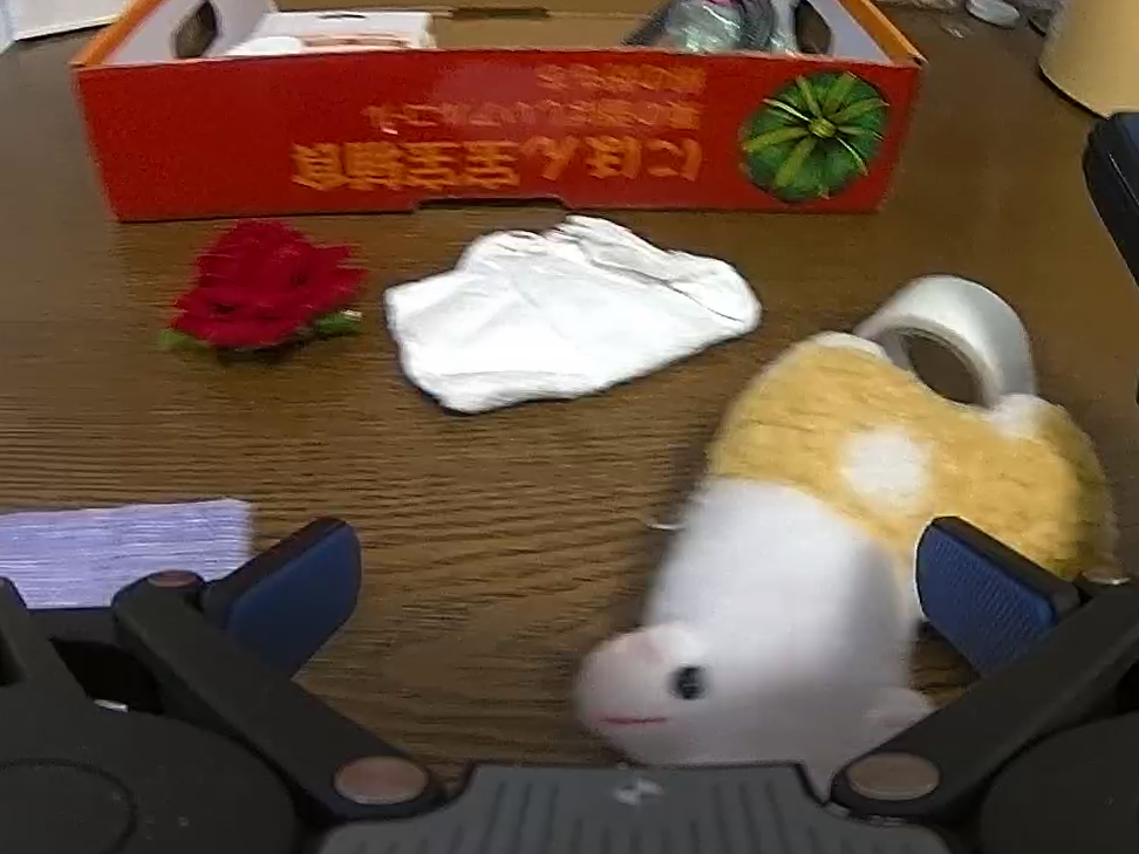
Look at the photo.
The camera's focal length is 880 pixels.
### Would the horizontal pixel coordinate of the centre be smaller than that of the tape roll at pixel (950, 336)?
yes

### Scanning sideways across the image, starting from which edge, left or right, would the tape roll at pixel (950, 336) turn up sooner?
right

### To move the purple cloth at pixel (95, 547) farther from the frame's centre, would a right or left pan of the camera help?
right

